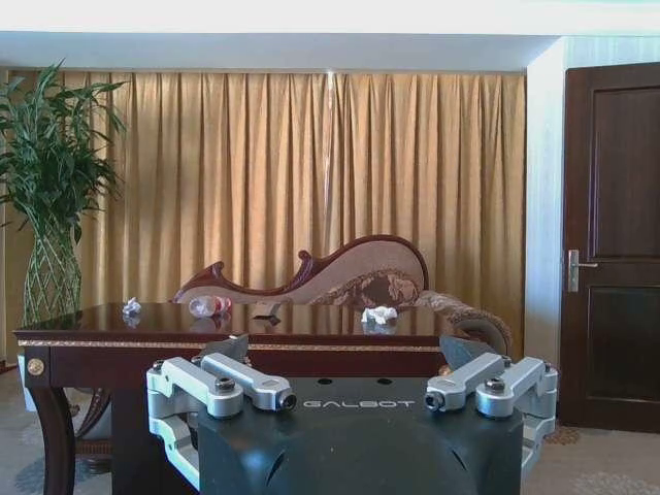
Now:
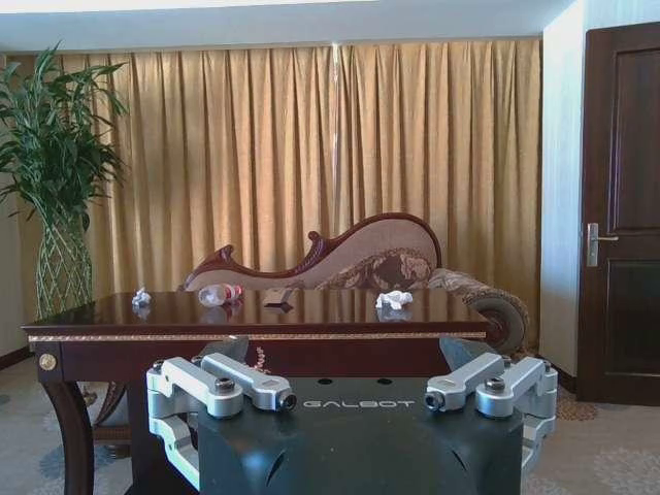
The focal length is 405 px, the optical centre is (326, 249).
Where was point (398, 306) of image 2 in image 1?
[383, 321]
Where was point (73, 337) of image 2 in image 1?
[63, 342]
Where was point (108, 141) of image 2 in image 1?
[104, 156]
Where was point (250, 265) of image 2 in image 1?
[239, 282]
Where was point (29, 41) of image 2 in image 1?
[33, 58]
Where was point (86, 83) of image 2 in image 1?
[86, 99]
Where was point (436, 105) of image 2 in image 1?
[426, 133]
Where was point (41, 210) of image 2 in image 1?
[34, 221]
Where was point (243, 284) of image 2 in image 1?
[233, 298]
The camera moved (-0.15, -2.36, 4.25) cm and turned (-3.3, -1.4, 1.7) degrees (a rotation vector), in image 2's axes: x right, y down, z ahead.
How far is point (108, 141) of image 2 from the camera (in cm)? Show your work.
Match in image 1: (104, 156)
Lens distortion: small
Without the rotation = (104, 156) rotated by (3.3, 1.4, -1.7) degrees = (111, 139)
Disparity in x = 111 - 108 = 3 px, too small to triangulate
Depth ≈ 313.1 cm
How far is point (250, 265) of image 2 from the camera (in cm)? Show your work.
Match in image 1: (239, 282)
Lens distortion: small
Without the rotation = (239, 282) rotated by (3.3, 1.4, -1.7) degrees = (250, 261)
Disparity in y = 261 - 265 = -4 px, too small to triangulate
Depth ≈ 316.7 cm
